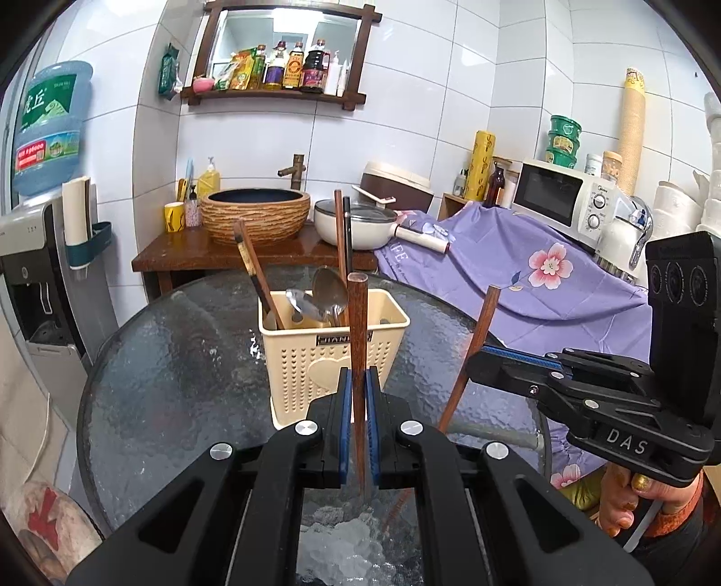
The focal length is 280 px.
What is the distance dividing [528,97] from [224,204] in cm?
136.2

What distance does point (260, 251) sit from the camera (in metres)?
0.776

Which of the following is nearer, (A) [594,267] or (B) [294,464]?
(B) [294,464]

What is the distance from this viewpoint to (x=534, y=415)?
0.365 meters

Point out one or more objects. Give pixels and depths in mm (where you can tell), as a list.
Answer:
- white pot [356,226]
- bottle shelf [275,93]: 789 mm
- wooden counter [189,253]: 707 mm
- woven basin [255,215]: 714 mm
- yellow cup [175,217]: 835 mm

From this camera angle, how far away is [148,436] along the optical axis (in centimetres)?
23.6

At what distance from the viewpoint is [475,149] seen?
3.491 ft

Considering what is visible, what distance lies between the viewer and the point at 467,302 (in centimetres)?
80.4

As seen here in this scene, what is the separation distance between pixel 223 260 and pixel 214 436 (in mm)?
569

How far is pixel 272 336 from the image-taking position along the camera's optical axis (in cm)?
22.2

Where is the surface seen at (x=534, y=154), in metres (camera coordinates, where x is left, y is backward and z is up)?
(-0.767, -0.911, 0.654)

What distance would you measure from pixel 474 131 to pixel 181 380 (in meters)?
1.558

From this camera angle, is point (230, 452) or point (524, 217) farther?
point (524, 217)

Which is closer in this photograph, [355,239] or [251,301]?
[251,301]

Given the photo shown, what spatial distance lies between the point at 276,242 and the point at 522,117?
123.2cm

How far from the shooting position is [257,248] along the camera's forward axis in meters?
0.789

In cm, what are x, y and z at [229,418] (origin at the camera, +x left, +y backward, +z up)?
(16.5, -29.9, -14.5)

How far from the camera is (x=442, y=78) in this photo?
3.169 ft
